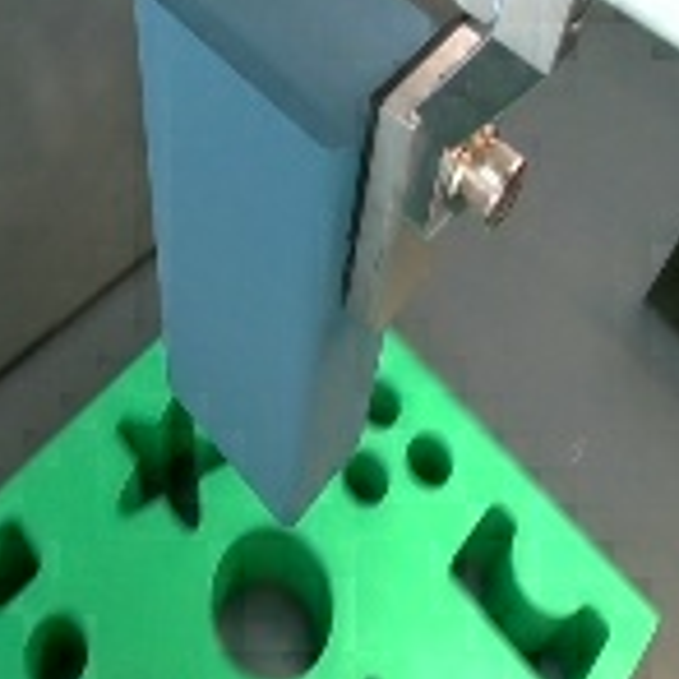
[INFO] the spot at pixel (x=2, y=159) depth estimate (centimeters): 37.9
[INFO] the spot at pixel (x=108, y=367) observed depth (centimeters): 40.5
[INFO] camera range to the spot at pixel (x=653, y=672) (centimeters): 37.7
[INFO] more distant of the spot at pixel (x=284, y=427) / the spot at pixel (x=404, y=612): spot at pixel (x=404, y=612)
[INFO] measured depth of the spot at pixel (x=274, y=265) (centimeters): 13.7
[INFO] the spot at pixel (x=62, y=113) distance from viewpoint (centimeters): 39.7
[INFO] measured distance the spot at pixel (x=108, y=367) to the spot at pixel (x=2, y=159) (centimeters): 10.6
